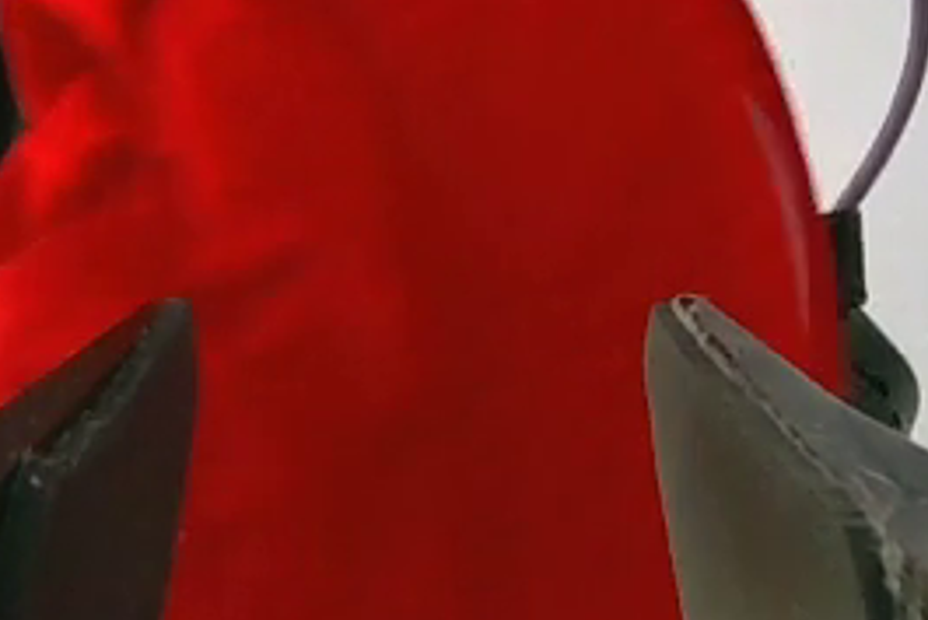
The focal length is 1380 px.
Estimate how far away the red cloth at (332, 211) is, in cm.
26.2
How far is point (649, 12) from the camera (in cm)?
24.5
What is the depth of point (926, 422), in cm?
82.3
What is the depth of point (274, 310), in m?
0.244
